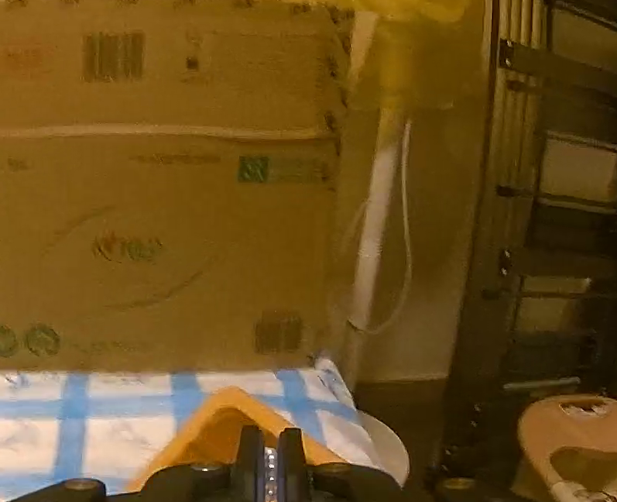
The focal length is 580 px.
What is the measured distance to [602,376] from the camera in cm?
118.9

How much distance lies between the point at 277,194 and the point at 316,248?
7.3 cm

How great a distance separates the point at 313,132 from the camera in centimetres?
54.2

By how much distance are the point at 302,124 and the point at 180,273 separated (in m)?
0.19

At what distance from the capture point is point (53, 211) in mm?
513

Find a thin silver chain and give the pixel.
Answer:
(268, 476)

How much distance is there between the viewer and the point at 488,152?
38.49 inches

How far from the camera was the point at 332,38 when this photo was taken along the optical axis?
1.681 feet

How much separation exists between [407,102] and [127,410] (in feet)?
2.04

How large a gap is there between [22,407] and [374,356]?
0.93 metres

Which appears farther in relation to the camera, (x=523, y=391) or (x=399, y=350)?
(x=399, y=350)

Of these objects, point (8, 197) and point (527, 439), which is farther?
point (527, 439)

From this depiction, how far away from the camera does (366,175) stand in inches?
41.85

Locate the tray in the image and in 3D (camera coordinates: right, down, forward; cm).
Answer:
(213,421), at (-6.0, 10.8, 35.3)

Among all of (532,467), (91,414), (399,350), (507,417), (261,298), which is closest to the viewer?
(91,414)

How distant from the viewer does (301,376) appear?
2.092ft

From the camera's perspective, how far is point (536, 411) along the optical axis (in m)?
1.01

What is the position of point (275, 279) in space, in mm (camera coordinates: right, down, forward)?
(-34, 29, 596)

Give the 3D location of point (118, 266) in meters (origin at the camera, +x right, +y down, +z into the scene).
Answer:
(-0.187, 0.013, 0.549)
